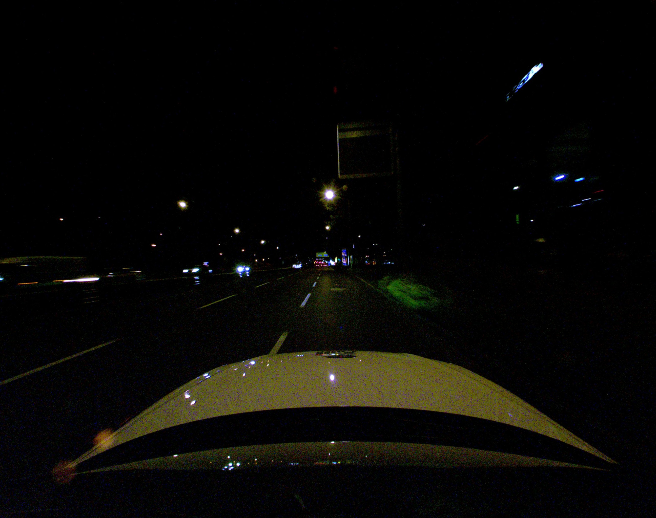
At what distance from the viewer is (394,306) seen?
7830 mm

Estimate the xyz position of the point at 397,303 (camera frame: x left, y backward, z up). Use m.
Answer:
(-2.12, -8.02, -1.48)

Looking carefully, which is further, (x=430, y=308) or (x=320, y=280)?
(x=320, y=280)

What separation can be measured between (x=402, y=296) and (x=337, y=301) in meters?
2.35

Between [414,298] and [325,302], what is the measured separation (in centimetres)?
324

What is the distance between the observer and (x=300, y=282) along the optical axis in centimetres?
1617

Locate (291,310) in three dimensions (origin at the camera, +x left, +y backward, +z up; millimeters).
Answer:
(1201, -7181, -1543)

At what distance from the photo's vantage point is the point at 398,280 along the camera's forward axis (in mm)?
8965

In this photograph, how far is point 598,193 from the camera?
40.1 ft

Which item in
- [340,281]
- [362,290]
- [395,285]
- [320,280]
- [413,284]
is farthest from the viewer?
[320,280]

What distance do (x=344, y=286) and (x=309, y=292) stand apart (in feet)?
9.64

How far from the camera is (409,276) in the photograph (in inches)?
399

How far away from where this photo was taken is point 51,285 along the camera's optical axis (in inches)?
763

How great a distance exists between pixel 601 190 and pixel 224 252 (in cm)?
8131

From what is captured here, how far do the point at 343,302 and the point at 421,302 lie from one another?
3.15 meters

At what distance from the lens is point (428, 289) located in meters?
7.08

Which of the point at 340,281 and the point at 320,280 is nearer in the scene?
the point at 340,281

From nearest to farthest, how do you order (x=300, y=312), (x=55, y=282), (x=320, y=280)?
(x=300, y=312)
(x=320, y=280)
(x=55, y=282)

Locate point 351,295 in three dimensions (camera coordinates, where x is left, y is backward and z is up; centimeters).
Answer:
(-77, -1011, -156)

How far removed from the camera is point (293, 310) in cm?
727

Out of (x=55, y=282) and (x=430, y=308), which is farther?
(x=55, y=282)

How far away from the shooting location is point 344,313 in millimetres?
6976

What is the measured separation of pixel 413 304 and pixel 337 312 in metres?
2.09
